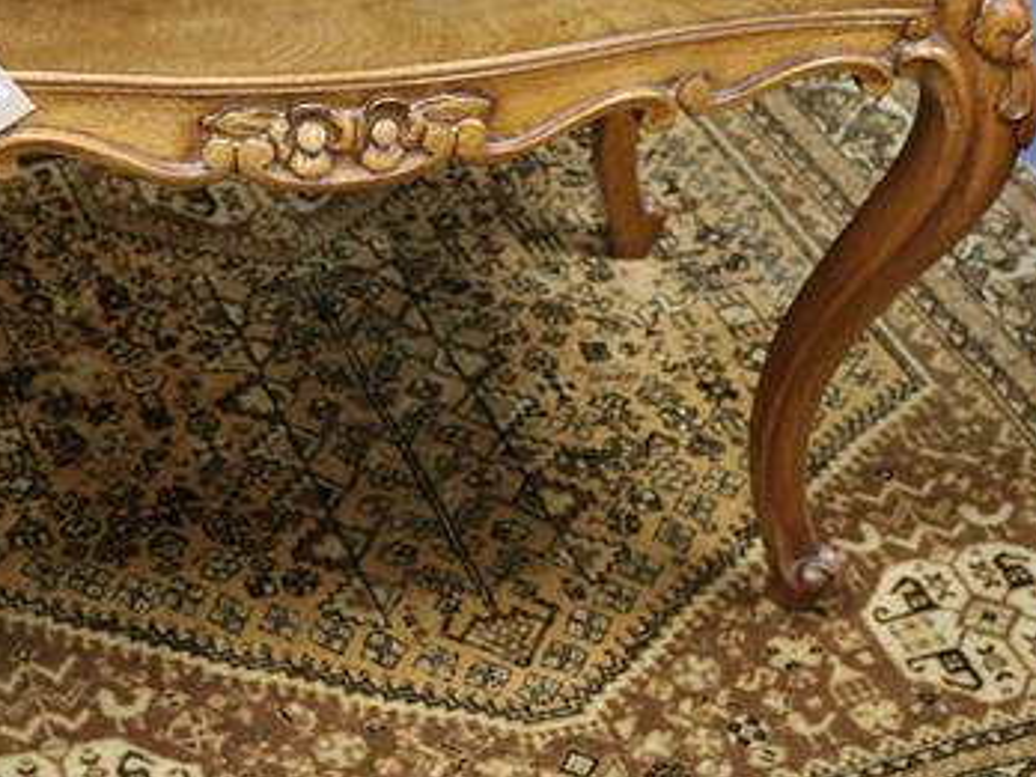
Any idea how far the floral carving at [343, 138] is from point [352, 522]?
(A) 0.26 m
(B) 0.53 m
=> B
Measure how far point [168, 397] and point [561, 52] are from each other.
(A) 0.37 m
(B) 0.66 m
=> B
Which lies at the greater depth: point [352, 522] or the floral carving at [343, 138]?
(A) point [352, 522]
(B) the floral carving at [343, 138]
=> A
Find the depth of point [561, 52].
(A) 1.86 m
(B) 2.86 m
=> A
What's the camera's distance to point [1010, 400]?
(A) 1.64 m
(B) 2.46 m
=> B
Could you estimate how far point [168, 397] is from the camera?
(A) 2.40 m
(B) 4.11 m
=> A
